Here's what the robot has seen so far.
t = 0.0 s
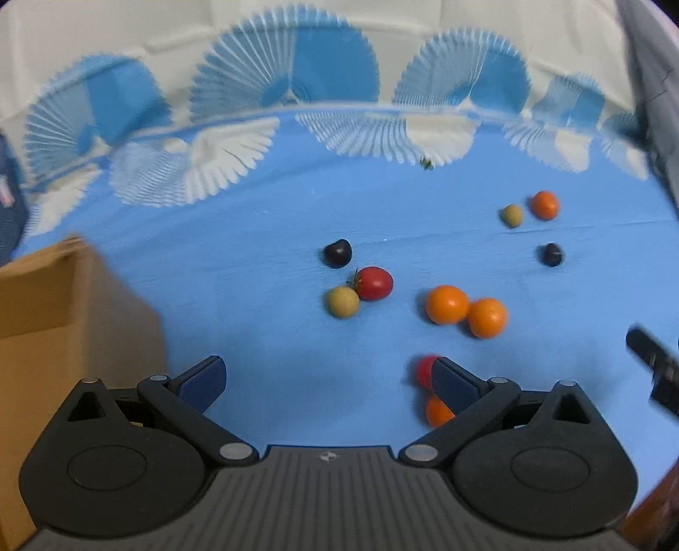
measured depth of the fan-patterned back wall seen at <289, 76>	0.357 m
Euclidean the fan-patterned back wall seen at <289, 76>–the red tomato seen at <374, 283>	0.307 m
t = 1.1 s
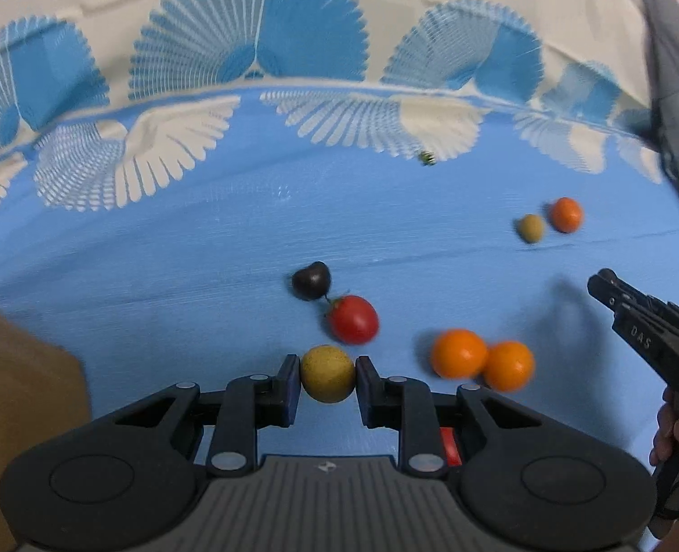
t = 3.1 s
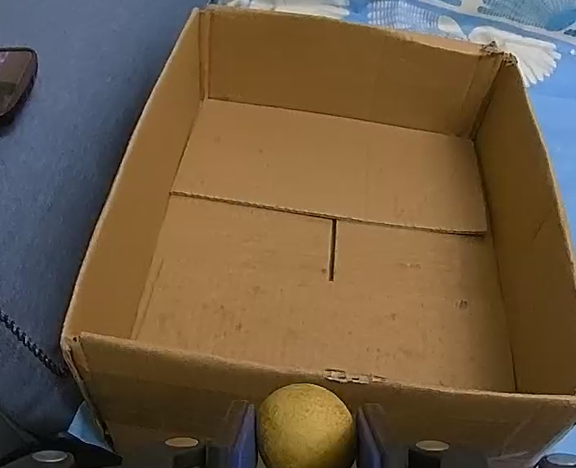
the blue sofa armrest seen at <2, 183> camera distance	0.324 m
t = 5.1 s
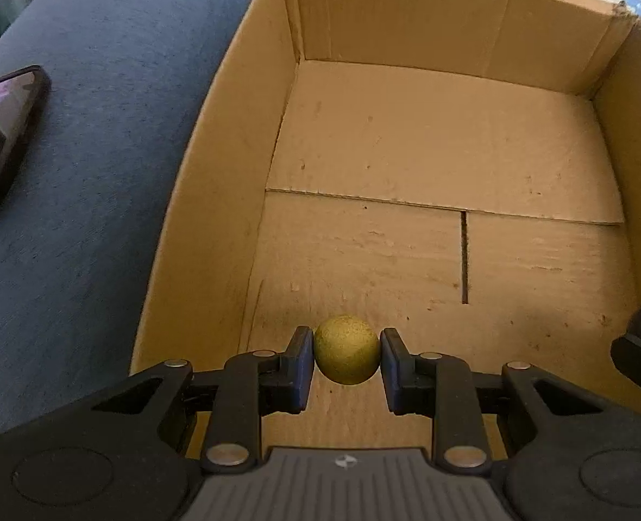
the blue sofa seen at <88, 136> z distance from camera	0.164 m
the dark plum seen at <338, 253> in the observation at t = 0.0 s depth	0.284 m
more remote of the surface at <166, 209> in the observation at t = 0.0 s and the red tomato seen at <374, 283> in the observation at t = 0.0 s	The surface at <166, 209> in the observation at t = 0.0 s
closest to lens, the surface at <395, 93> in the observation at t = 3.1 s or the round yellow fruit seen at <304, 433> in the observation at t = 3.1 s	The round yellow fruit seen at <304, 433> in the observation at t = 3.1 s
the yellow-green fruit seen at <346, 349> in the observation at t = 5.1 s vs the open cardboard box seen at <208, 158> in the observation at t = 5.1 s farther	The open cardboard box
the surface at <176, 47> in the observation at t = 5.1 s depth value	0.205 m
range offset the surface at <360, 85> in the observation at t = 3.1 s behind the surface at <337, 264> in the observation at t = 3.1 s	0.086 m
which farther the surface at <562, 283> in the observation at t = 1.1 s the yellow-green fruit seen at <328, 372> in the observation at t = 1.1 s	The surface at <562, 283> in the observation at t = 1.1 s
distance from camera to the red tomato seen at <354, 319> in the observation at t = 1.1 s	0.206 m
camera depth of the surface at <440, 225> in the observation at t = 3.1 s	0.486 m
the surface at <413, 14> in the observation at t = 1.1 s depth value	0.301 m
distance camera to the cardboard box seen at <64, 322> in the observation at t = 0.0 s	0.219 m
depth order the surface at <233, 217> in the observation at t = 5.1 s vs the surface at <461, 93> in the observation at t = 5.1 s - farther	The surface at <461, 93> in the observation at t = 5.1 s
